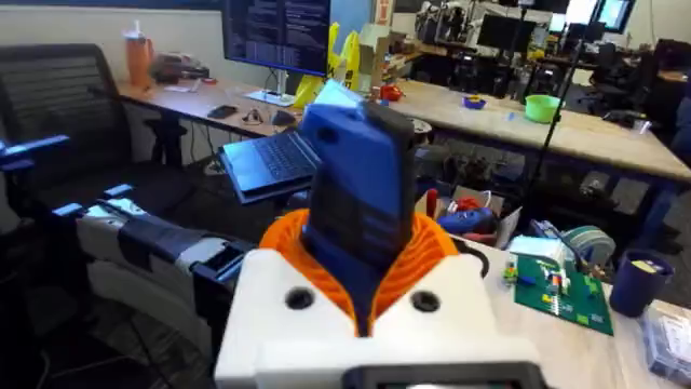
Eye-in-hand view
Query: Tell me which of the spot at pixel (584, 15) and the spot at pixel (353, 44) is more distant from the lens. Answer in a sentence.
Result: For the spot at pixel (584, 15) versus the spot at pixel (353, 44), the deeper object is the spot at pixel (584, 15).
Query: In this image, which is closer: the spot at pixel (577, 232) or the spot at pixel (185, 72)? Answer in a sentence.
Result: Between the spot at pixel (185, 72) and the spot at pixel (577, 232), the nearer to the camera turns out to be the spot at pixel (577, 232).
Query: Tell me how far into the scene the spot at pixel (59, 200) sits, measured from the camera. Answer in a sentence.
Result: The spot at pixel (59, 200) has a depth from the camera of 1.62 m.
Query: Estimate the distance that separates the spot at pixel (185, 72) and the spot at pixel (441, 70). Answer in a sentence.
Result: Measured in 3D, the distance from the spot at pixel (185, 72) to the spot at pixel (441, 70) is 3.02 m.
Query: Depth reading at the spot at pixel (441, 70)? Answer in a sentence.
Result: The distance from the camera to the spot at pixel (441, 70) is 4.45 m.
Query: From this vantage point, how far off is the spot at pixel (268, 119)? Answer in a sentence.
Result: Looking through the camera, the spot at pixel (268, 119) is about 1.78 m away.
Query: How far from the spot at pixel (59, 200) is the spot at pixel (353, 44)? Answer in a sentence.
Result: distance from the spot at pixel (353, 44) to the spot at pixel (59, 200) is roughly 1.44 m
